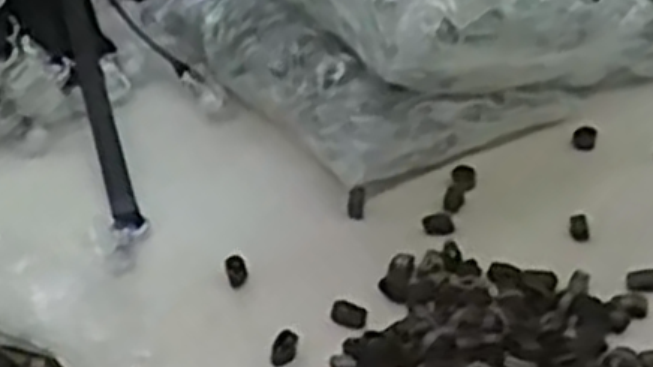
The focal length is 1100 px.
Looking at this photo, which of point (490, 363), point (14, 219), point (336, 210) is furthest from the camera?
point (336, 210)

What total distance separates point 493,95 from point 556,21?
0.060 meters

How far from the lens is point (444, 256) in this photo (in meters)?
0.604

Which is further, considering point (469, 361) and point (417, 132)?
point (417, 132)

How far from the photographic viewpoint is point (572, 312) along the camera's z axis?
567 mm

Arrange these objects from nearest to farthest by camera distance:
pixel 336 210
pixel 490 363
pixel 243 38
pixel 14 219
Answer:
pixel 490 363 → pixel 14 219 → pixel 336 210 → pixel 243 38

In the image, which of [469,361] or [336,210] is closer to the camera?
[469,361]

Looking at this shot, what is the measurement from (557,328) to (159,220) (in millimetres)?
236

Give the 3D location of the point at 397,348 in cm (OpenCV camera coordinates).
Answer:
(3.5, 8.1, 54.1)

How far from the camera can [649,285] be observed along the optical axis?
1.940 ft

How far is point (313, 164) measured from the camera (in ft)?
2.166

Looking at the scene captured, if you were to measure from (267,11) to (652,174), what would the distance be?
270 mm

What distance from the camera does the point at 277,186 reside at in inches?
26.09

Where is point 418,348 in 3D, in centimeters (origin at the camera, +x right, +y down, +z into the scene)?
(4.5, 8.1, 54.2)

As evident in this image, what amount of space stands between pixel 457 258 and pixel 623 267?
0.303 ft

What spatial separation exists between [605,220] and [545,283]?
0.238 ft

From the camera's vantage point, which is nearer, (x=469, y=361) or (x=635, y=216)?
(x=469, y=361)

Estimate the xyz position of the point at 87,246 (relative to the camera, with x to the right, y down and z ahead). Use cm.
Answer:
(-12.7, 3.3, 59.3)

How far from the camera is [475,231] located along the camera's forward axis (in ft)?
2.077

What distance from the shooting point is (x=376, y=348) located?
540 mm

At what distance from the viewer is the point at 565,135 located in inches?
27.42

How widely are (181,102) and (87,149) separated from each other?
0.268ft

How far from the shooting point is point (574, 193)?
646mm
